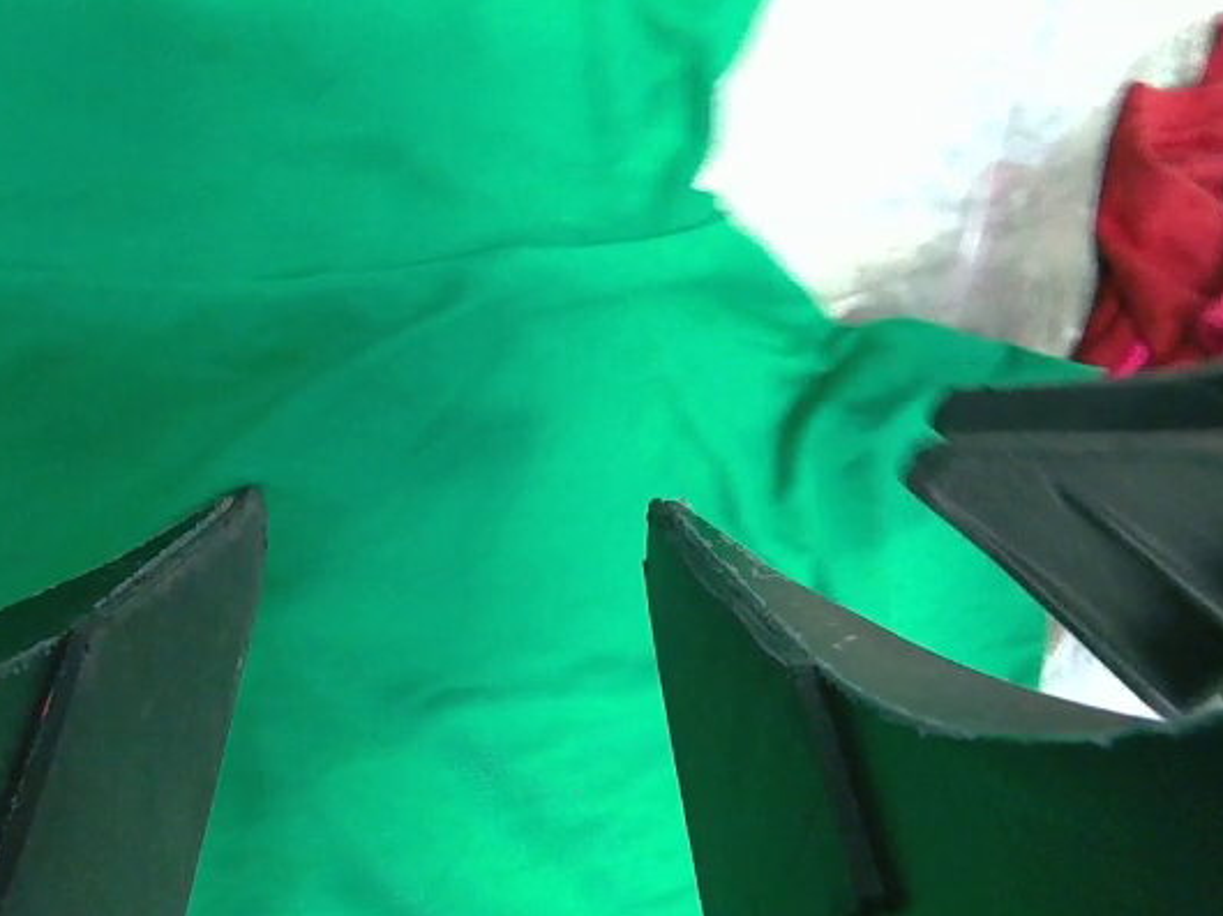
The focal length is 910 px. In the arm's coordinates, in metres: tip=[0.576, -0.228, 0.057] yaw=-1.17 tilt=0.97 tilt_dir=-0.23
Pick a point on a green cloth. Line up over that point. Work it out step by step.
Green cloth: at (192, 171)
Spot straight below the gripper: (352, 480)
Gap right in the image ≈ -0.030 m
Gap up in the image ≈ 0.055 m
Image right, in the arm's axes = (cos(yaw), sin(yaw)) = (cos(-1.17), sin(-1.17)) = (0.390, -0.921)
Image up, in the arm's axes = (-sin(yaw), cos(yaw)) = (0.921, 0.390)
Move = gap right · image right + gap up · image up = -0.030 · (0.390, -0.921) + 0.055 · (0.921, 0.390) = (0.039, 0.049) m
New position = tip + move = (0.576, -0.228) + (0.039, 0.049) = (0.615, -0.179) m
Distance to move = √(0.039² + 0.049²) = 0.063 m
Already lined up (within 0.02 m)? 0.063 ≥ 0.02, so no
